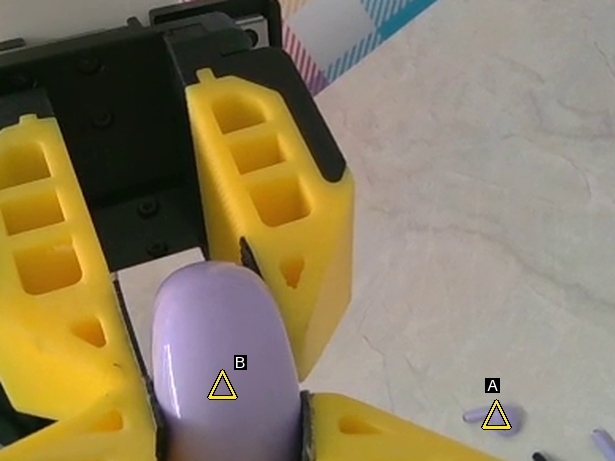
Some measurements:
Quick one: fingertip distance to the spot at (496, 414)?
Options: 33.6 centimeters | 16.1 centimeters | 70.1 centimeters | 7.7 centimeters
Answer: 33.6 centimeters
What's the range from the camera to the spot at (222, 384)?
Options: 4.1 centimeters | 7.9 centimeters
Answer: 7.9 centimeters
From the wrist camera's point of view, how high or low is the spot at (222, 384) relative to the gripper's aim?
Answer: 1.6 centimeters up
